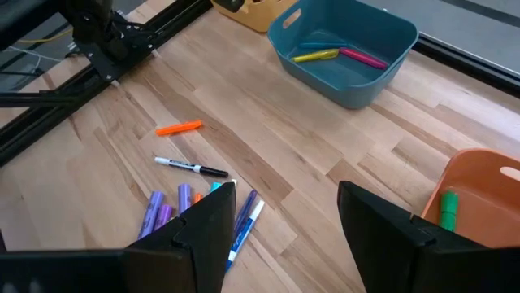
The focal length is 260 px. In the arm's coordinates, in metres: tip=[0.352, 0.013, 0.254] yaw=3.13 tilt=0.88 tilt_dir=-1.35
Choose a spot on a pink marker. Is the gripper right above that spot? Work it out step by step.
Pink marker: at (356, 55)
Going straight down, the gripper lands at: (328, 255)
Gap right in the picture ≈ 0.084 m
Gap up in the picture ≈ 0.322 m
Picture right, in the arm's axes = (cos(yaw), sin(yaw)) = (cos(3.13), sin(3.13)) = (-1.000, 0.012)
Picture up, in the arm's axes = (-sin(yaw), cos(yaw)) = (-0.012, -1.000)
Move = gap right × picture right + gap up × picture up = 0.084 × (-1.000, 0.012) + 0.322 × (-0.012, -1.000) = (-0.088, -0.321) m
Target = tip + move = (0.352, 0.013) + (-0.088, -0.321) = (0.264, -0.308) m
Length of the move = √((-0.088)² + (-0.321)²) = 0.333 m
Lined up (within 0.02 m)? 0.333 ≥ 0.02, so no
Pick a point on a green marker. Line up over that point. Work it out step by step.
Green marker: at (450, 198)
Going straight down, the gripper lands at: (328, 255)
Gap right in the picture ≈ 0.155 m
Gap up in the picture ≈ 0.060 m
Picture right, in the arm's axes = (cos(yaw), sin(yaw)) = (cos(3.13), sin(3.13)) = (-1.000, 0.012)
Picture up, in the arm's axes = (-sin(yaw), cos(yaw)) = (-0.012, -1.000)
Move = gap right × picture right + gap up × picture up = 0.155 × (-1.000, 0.012) + 0.060 × (-0.012, -1.000) = (-0.156, -0.058) m
Target = tip + move = (0.352, 0.013) + (-0.156, -0.058) = (0.196, -0.045) m
Length of the move = √((-0.156)² + (-0.058)²) = 0.166 m
Lined up to begin with (within 0.02 m)? 0.166 ≥ 0.02, so no
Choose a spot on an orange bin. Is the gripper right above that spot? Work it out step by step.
Orange bin: at (481, 176)
Going straight down, the gripper lands at: (328, 255)
Gap right in the picture ≈ 0.190 m
Gap up in the picture ≈ 0.080 m
Picture right, in the arm's axes = (cos(yaw), sin(yaw)) = (cos(3.13), sin(3.13)) = (-1.000, 0.012)
Picture up, in the arm's axes = (-sin(yaw), cos(yaw)) = (-0.012, -1.000)
Move = gap right × picture right + gap up × picture up = 0.190 × (-1.000, 0.012) + 0.080 × (-0.012, -1.000) = (-0.191, -0.078) m
Target = tip + move = (0.352, 0.013) + (-0.191, -0.078) = (0.161, -0.065) m
Length of the move = √((-0.191)² + (-0.078)²) = 0.206 m
Lined up (within 0.02 m)? 0.206 ≥ 0.02, so no
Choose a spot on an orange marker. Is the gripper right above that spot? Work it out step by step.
Orange marker: at (190, 125)
Going straight down, the gripper lands at: (328, 255)
Gap right in the picture ≈ -0.216 m
Gap up in the picture ≈ 0.218 m
Picture right, in the arm's axes = (cos(yaw), sin(yaw)) = (cos(3.13), sin(3.13)) = (-1.000, 0.012)
Picture up, in the arm's axes = (-sin(yaw), cos(yaw)) = (-0.012, -1.000)
Move = gap right × picture right + gap up × picture up = -0.216 × (-1.000, 0.012) + 0.218 × (-0.012, -1.000) = (0.213, -0.221) m
Target = tip + move = (0.352, 0.013) + (0.213, -0.221) = (0.565, -0.208) m
Length of the move = √(0.213² + (-0.221)²) = 0.307 m
Lined up (within 0.02 m)? 0.307 ≥ 0.02, so no
